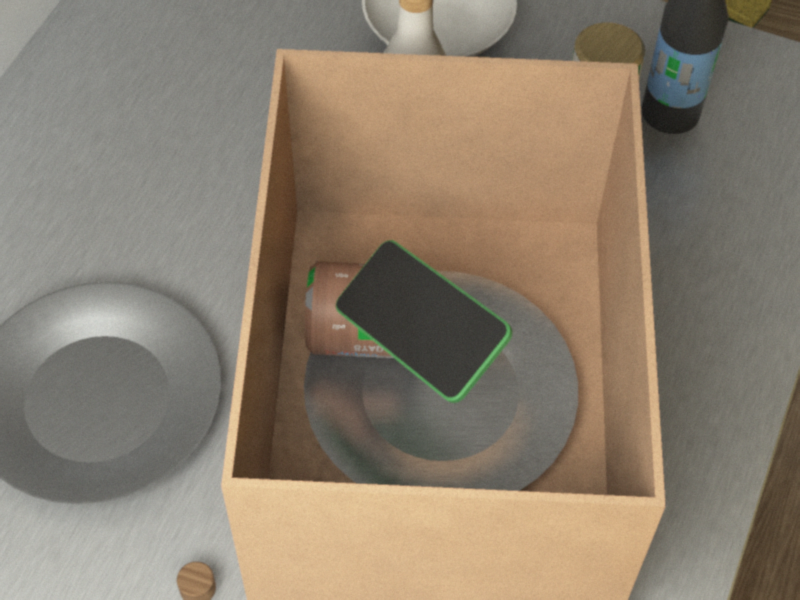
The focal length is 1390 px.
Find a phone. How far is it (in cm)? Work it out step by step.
Pixel: (424, 320)
Edge pixels: (393, 356), (452, 283)
Apparent size = sqrt((452 - 393)^2 + (356 - 283)^2) = 94 px
Real size ≈ 7.5 cm
Depth = focal length * real size / apparent size = 1390 * 7.5 / 94 = 110.9 cm
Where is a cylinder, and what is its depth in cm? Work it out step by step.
Pixel: (196, 581)
Edge pixels: (177, 580), (214, 580)
Apparent size = 214 - 177 = 37 px
Real size ≈ 3.0 cm
Depth = focal length * real size / apparent size = 1390 * 3.0 / 37 = 112.7 cm
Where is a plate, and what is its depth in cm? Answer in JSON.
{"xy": [102, 391], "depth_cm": 122.8}
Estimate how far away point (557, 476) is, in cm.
118.8
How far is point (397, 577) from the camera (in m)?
1.066
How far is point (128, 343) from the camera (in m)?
1.255
